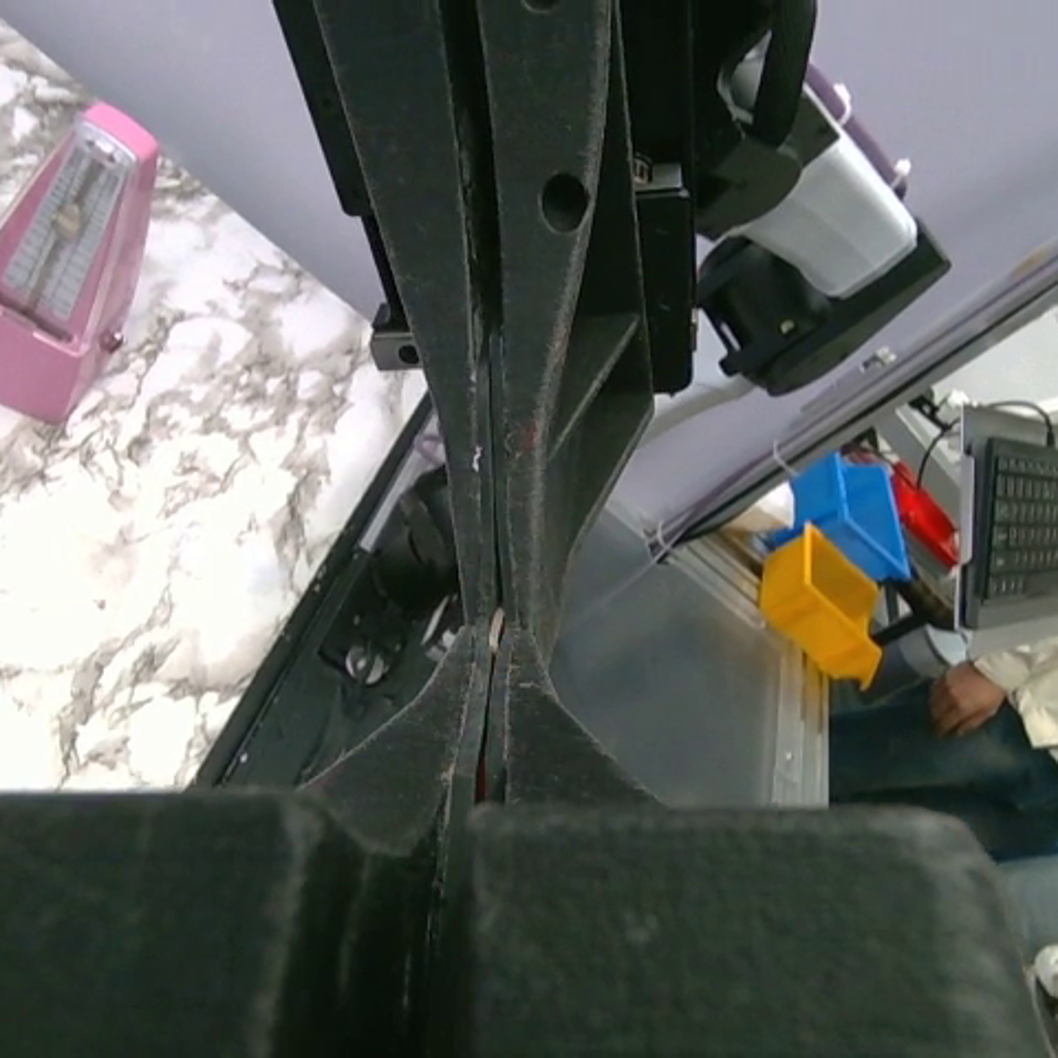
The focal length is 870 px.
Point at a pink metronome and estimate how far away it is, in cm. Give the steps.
Position in the image: (27, 331)
Endpoints: (3, 221), (129, 306)
Apparent size = sqrt((129 - 3)^2 + (306 - 221)^2) = 152 px
True size ≈ 9.6 cm
Distance from the camera = focal length * true size / apparent size = 870 * 9.6 / 152 = 54.9 cm
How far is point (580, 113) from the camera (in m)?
0.140
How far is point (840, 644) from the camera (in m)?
1.045
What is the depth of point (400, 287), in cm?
15.3
